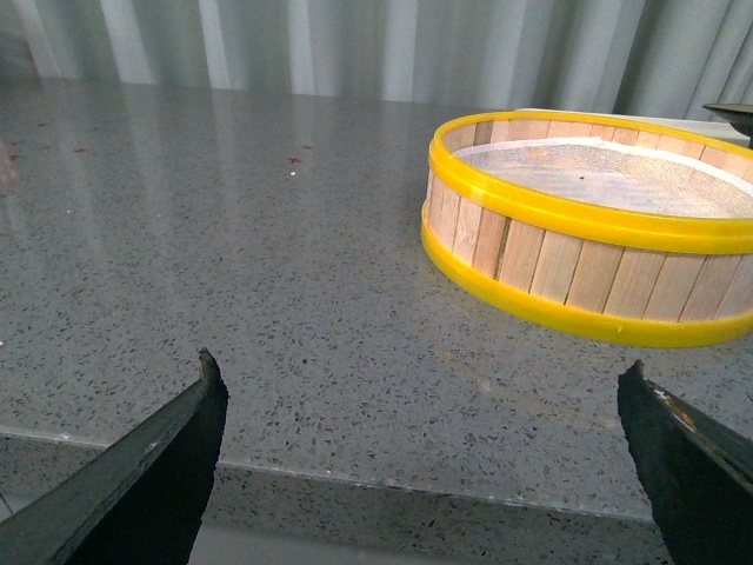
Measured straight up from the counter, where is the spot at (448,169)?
6.3 centimetres

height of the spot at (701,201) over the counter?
2.9 centimetres

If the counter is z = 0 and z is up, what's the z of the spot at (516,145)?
4.3 centimetres

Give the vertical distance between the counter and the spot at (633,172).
3.3 centimetres

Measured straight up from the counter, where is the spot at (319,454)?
0.0 centimetres

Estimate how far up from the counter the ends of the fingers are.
6.8 centimetres

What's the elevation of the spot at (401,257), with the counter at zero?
0.0 centimetres

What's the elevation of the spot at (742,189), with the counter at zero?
4.2 centimetres

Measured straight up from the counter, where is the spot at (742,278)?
3.9 centimetres

